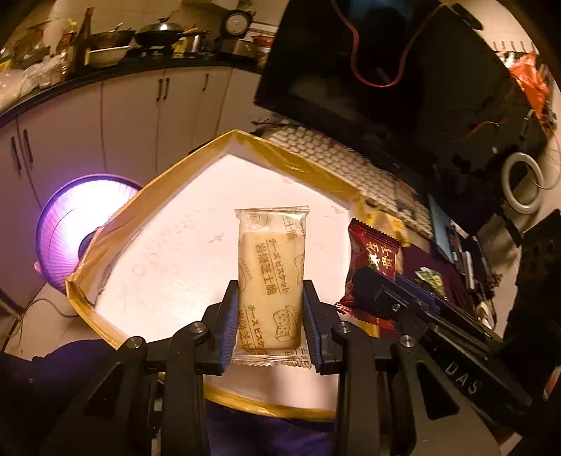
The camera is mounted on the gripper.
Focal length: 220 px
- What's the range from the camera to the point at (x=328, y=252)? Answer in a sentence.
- In this image, the depth of the point at (x=328, y=252) is roughly 259 mm.
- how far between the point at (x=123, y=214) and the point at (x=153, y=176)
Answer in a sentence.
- The point at (x=153, y=176) lies at a distance from the point at (x=123, y=214) of about 1277 mm.
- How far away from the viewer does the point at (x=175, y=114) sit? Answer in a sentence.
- The distance from the camera to the point at (x=175, y=114) is 1079 mm.
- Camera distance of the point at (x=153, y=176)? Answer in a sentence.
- The camera is separated from the point at (x=153, y=176) by 1212 mm.
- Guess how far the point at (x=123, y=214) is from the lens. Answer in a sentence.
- The camera sees the point at (x=123, y=214) at a depth of 147 mm.
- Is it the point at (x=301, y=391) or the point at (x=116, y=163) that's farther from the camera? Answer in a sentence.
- Between the point at (x=301, y=391) and the point at (x=116, y=163), the greater distance from the camera belongs to the point at (x=116, y=163).
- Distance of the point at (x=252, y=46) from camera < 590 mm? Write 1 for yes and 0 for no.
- 0
